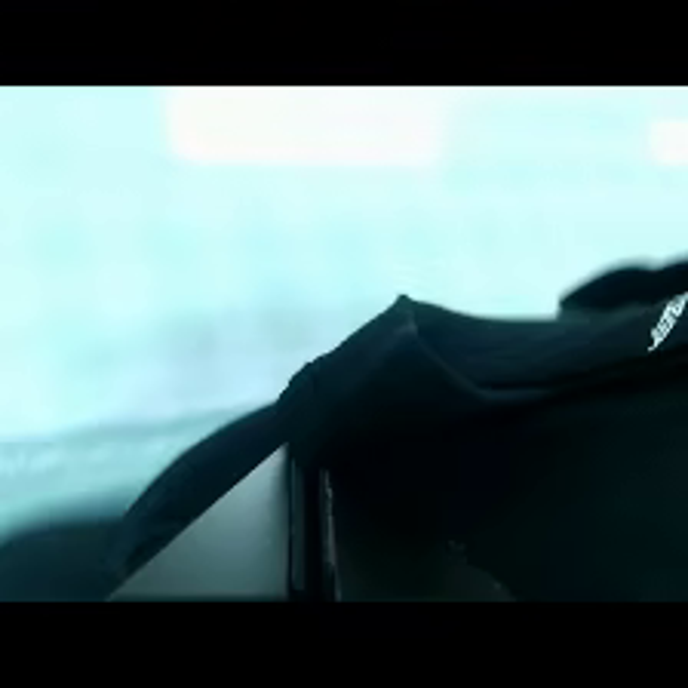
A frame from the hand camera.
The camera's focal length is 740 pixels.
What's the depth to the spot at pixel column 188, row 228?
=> 53.8cm
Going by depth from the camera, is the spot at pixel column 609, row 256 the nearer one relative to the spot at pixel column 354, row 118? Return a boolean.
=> false
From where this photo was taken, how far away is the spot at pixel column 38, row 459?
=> 43.8cm
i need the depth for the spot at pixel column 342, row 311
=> 57.6cm
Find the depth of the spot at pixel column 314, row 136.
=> 61.5cm
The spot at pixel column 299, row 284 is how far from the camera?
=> 56.6cm
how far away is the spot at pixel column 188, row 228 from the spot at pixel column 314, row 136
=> 14.9cm
